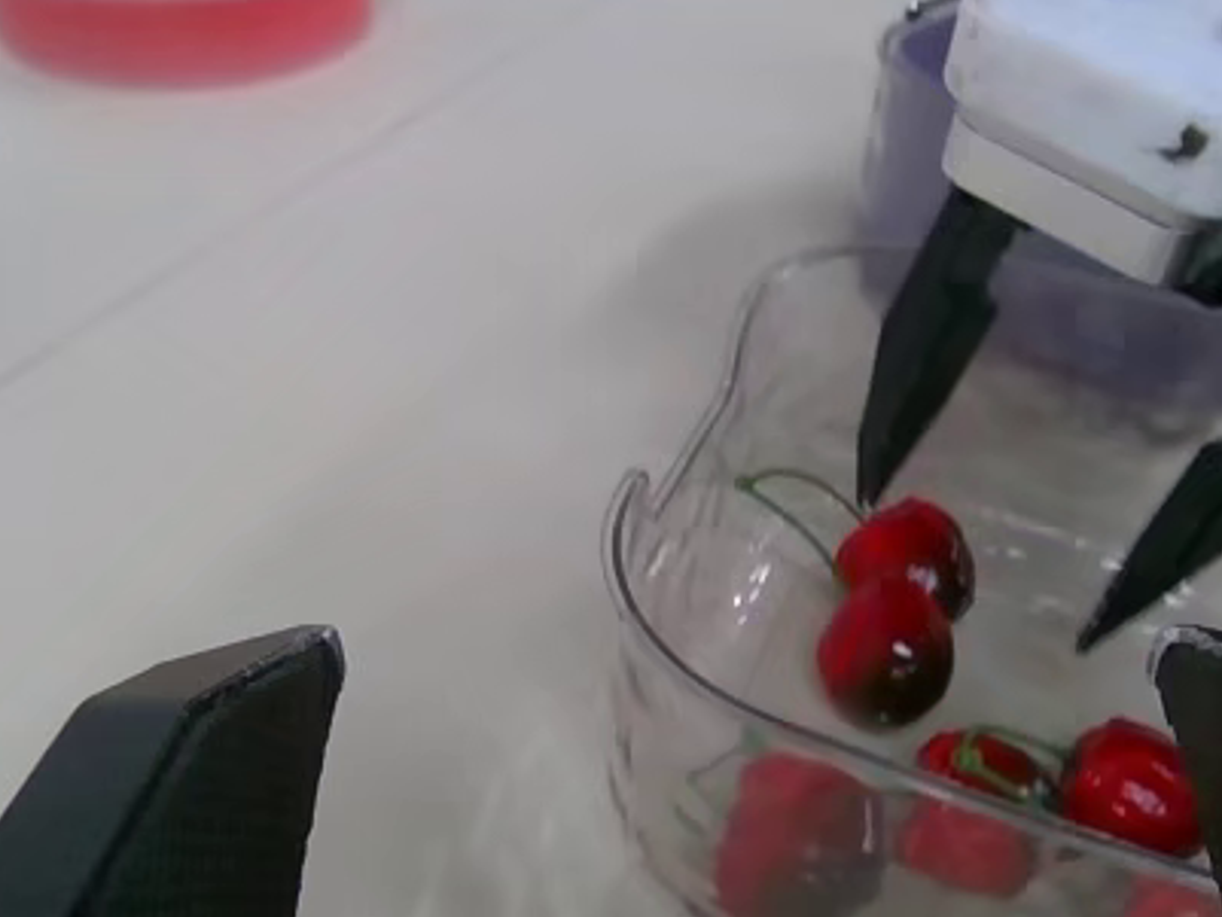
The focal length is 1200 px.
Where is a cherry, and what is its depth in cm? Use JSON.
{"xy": [885, 653], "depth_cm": 25.2}
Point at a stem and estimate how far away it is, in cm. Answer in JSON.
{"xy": [742, 482], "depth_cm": 31.3}
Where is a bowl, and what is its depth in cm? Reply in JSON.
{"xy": [693, 781], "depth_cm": 22.8}
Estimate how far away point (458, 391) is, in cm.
33.9
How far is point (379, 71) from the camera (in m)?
0.502
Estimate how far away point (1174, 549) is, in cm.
23.6
